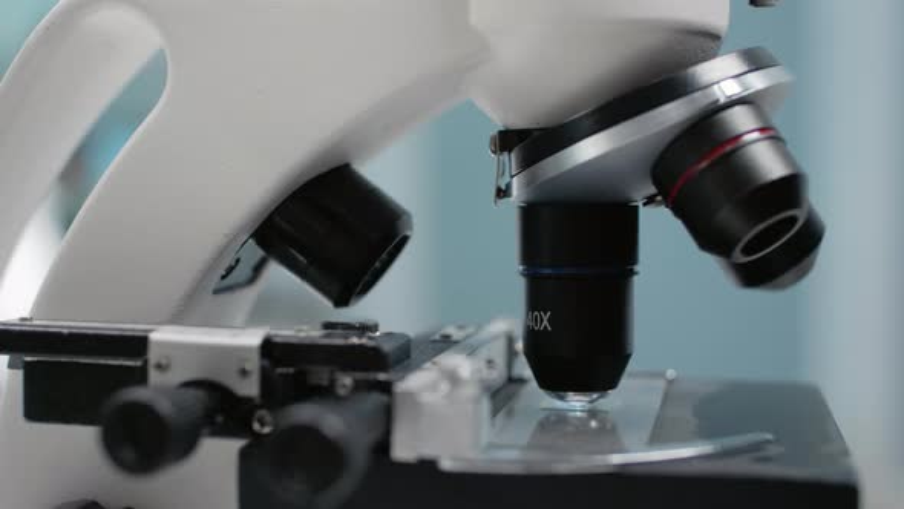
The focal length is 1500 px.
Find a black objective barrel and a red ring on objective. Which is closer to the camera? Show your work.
Black objective barrel: pixel (578, 293), depth ~ 29.0 cm
Red ring on objective: pixel (717, 155), depth ~ 26.3 cm
Depths: 26.3 < 29.0
Answer: red ring on objective
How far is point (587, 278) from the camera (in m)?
0.290
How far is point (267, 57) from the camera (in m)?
0.287
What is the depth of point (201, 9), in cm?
28.9
